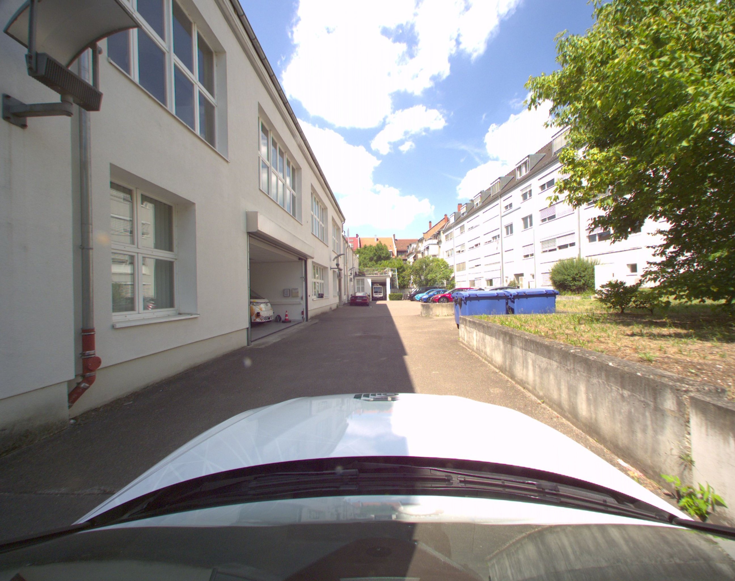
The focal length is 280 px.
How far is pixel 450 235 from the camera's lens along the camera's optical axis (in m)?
52.1

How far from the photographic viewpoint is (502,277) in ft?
112

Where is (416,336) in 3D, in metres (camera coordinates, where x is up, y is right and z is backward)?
(-1.45, 1.35, -8.44)

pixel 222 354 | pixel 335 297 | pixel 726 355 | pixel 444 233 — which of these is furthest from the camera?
pixel 444 233

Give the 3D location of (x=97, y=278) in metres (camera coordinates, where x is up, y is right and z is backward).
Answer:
(0.14, -3.65, -3.66)

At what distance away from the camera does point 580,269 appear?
56.0 feet

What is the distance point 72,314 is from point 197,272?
252 cm

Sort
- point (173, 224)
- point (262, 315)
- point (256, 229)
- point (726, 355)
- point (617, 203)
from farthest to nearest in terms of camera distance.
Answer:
point (262, 315) → point (256, 229) → point (173, 224) → point (617, 203) → point (726, 355)

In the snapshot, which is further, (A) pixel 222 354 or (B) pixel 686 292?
(A) pixel 222 354

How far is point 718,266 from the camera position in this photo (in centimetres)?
428

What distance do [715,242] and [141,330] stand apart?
30.3 ft

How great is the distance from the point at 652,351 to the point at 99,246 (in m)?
6.70

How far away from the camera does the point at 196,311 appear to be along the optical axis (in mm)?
5693

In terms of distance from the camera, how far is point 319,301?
17006 millimetres

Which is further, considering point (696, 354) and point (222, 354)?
point (222, 354)

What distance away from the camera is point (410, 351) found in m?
6.43

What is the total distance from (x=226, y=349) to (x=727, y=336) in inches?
343

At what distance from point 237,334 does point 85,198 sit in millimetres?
4490

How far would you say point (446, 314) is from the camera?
47.0 feet

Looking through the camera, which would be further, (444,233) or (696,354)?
(444,233)

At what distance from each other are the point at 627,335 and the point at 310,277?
1303 centimetres

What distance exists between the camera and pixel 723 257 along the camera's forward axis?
4437 millimetres

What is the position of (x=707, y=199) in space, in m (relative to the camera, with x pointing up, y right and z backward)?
(1.40, 5.29, -4.34)
